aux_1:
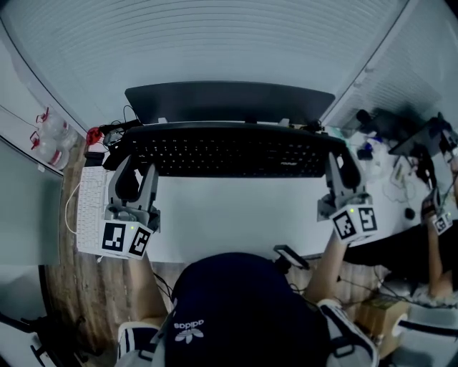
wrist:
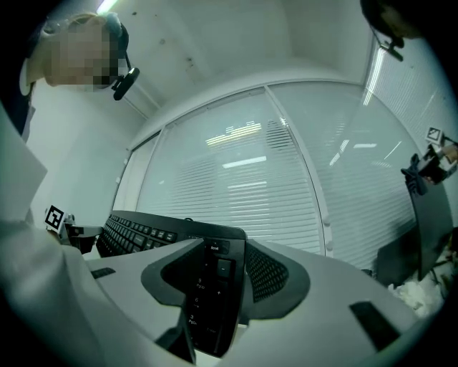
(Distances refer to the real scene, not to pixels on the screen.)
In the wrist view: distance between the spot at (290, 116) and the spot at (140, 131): 2.298 m
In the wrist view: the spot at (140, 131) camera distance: 1.547 m
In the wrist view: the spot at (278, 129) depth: 0.565 m
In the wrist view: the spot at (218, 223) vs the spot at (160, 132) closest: The spot at (218, 223)
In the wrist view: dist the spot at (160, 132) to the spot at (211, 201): 1.145 m
